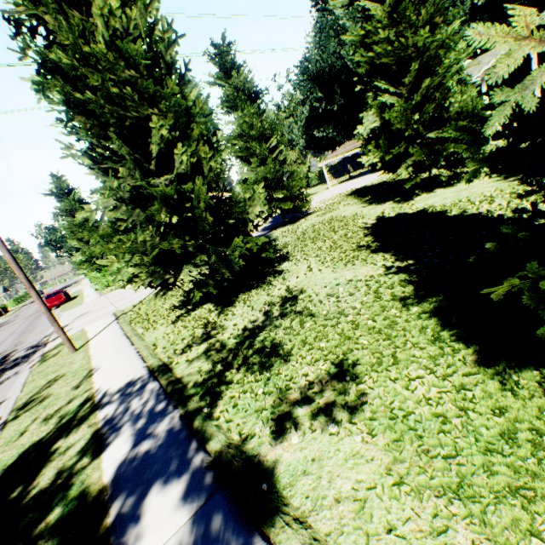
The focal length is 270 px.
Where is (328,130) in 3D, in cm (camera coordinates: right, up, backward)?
(926, 2353, -4522)

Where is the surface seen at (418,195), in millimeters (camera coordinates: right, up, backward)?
(6955, 3670, -12977)

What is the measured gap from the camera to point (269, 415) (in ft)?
12.2

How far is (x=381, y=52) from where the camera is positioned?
33.6 feet

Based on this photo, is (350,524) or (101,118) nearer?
(350,524)

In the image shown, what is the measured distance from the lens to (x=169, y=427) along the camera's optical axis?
4.14 metres

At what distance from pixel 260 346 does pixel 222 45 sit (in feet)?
64.3

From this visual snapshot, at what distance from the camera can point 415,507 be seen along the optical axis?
222 cm

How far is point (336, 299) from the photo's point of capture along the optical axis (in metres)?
6.19

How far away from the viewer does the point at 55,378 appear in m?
8.04

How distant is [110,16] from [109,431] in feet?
27.7

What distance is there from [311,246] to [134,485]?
967cm

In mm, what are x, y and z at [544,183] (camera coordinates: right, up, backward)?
(2346, 767, -2350)

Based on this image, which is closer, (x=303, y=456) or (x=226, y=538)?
(x=226, y=538)

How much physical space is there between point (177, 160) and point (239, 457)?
6576mm

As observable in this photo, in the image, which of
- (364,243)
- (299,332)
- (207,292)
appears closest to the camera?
(299,332)

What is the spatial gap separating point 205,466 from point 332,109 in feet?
173

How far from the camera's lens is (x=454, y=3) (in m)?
35.8

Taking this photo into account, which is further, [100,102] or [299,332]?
[100,102]

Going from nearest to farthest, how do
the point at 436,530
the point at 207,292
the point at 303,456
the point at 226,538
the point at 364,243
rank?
the point at 436,530 → the point at 226,538 → the point at 303,456 → the point at 364,243 → the point at 207,292

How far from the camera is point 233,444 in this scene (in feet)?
11.3

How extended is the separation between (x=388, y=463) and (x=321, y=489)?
0.69 meters

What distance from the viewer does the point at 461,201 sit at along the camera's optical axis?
9.42 m
